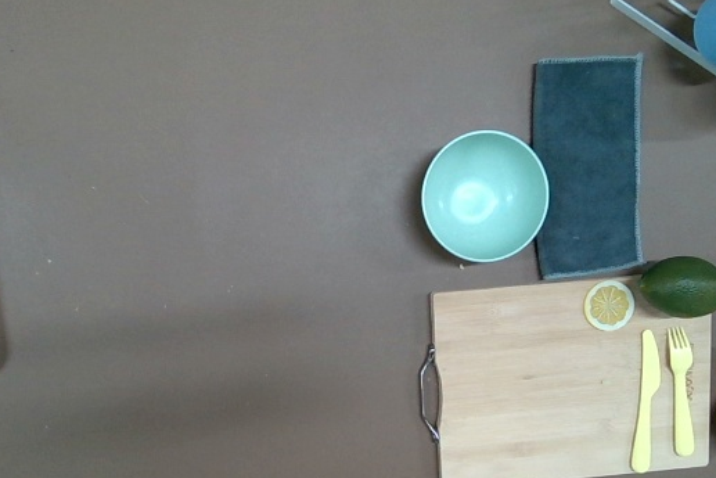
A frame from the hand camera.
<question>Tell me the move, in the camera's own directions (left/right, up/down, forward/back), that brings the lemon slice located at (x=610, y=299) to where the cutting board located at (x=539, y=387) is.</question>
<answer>left by 7.7 centimeters / down by 10.2 centimeters / forward by 1.3 centimeters</answer>
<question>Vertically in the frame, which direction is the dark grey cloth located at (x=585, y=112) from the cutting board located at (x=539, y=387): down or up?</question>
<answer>up</answer>
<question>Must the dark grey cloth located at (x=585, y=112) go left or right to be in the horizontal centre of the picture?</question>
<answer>left</answer>
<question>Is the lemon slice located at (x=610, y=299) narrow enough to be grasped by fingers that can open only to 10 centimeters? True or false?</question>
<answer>true</answer>
